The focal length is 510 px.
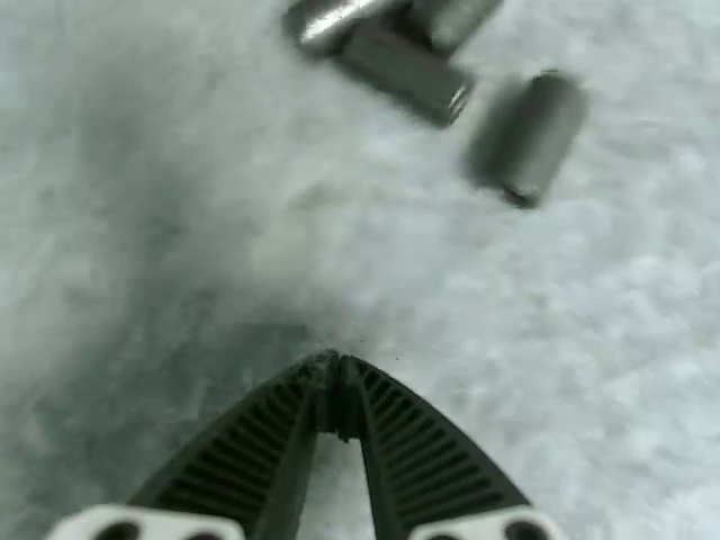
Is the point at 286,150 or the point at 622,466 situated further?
the point at 286,150

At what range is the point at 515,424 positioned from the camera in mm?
133

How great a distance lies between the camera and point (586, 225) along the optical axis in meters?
0.141

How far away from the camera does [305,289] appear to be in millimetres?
143

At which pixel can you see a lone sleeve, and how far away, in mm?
(534, 136), 132 mm

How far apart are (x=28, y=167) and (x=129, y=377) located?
0.073m

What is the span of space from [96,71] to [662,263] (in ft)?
0.582

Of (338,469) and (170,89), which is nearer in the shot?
(338,469)

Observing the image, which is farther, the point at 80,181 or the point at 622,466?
the point at 80,181

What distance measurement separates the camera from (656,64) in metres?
0.148

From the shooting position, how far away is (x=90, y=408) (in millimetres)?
140

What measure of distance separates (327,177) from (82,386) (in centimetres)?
9.0

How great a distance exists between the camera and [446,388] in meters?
0.135

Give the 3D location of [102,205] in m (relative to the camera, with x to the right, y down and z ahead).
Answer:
(-0.080, -0.019, 0.150)

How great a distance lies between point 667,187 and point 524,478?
88 millimetres

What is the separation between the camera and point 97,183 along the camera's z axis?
0.499ft

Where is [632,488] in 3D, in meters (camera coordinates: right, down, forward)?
(0.065, 0.055, 0.128)

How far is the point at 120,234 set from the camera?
14.8 centimetres
